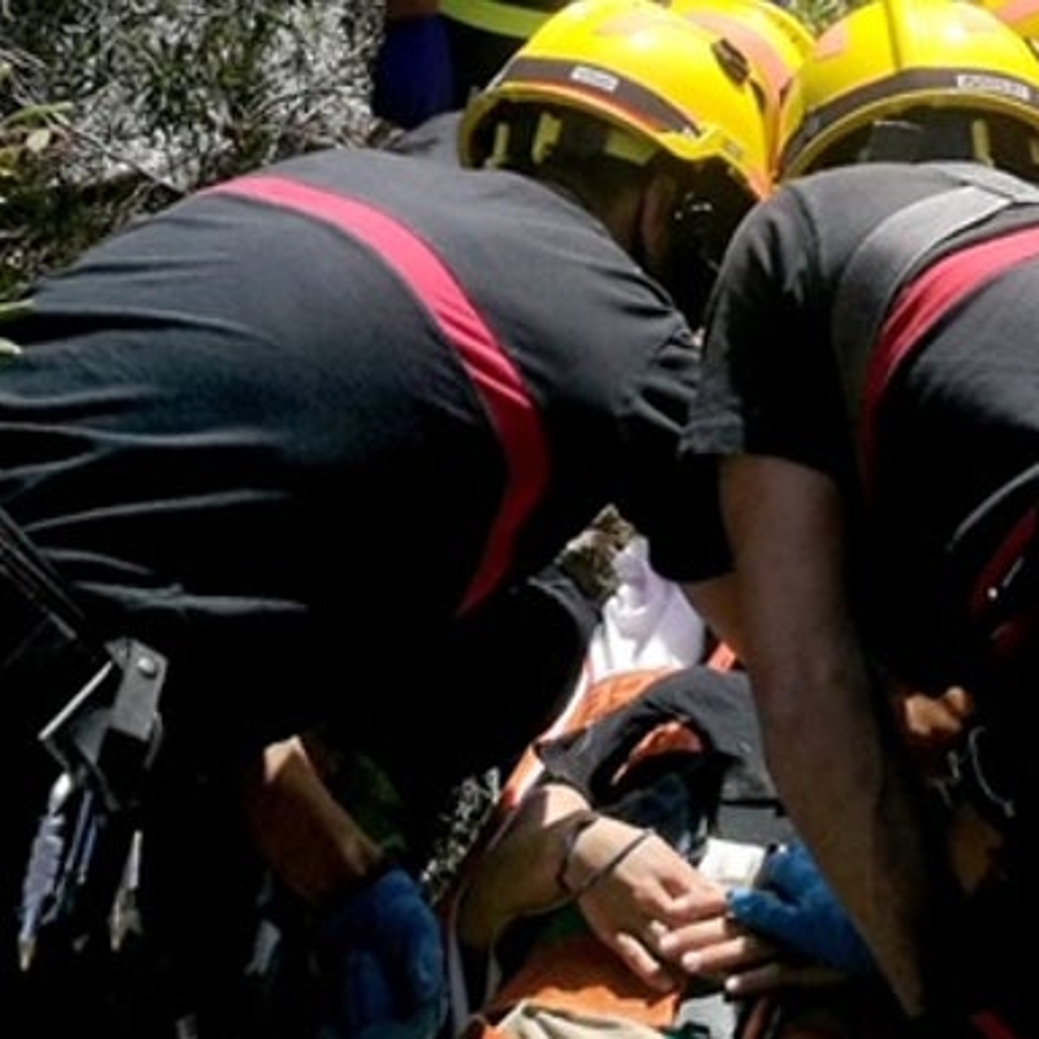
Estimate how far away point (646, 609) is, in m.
4.250
